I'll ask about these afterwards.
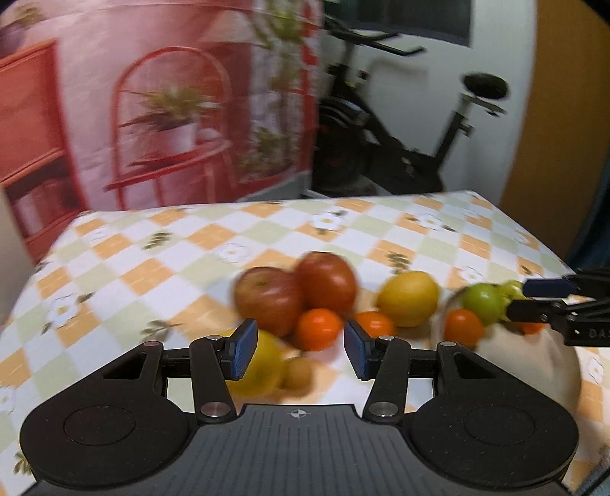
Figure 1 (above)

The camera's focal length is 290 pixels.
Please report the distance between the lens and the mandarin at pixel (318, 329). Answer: ~231 mm
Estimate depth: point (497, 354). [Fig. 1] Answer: ~231 mm
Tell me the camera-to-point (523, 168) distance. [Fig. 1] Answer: ~637 mm
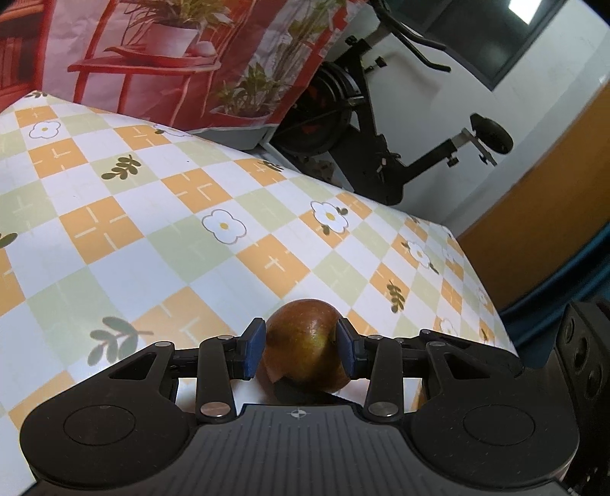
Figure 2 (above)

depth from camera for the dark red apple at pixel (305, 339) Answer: ~149 mm
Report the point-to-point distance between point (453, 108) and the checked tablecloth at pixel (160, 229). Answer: ~1419 mm
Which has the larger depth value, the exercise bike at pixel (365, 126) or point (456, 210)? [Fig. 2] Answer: point (456, 210)
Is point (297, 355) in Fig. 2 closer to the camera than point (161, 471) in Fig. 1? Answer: no
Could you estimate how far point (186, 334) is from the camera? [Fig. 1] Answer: ~257 mm
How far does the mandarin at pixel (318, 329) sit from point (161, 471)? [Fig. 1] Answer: ~199 mm
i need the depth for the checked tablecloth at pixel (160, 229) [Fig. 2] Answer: ~216 mm
